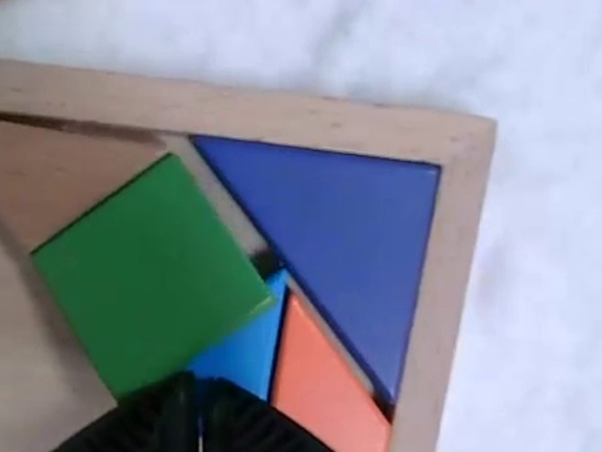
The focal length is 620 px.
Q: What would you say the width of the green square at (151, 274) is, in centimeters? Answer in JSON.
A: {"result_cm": 3.5}
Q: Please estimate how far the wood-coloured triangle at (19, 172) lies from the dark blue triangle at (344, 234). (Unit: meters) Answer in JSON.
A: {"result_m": 0.062}
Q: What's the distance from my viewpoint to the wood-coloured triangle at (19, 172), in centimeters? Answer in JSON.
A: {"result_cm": 11.7}
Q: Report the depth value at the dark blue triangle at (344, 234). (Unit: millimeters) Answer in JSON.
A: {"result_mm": 117}
